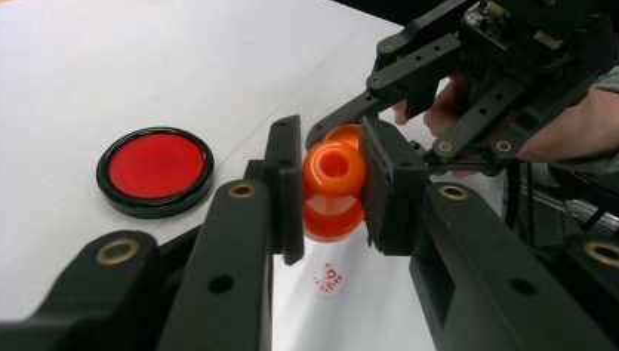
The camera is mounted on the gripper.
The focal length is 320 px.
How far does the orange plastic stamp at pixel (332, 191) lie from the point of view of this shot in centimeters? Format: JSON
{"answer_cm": 9.7}
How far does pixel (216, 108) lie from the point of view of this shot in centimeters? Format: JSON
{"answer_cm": 26.6}
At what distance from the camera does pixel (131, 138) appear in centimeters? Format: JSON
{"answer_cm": 21.1}
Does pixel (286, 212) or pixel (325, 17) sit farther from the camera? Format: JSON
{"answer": "pixel (325, 17)"}
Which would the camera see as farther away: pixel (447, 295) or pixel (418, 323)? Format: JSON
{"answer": "pixel (418, 323)"}
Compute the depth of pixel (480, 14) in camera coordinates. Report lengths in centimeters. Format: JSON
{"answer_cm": 15.0}
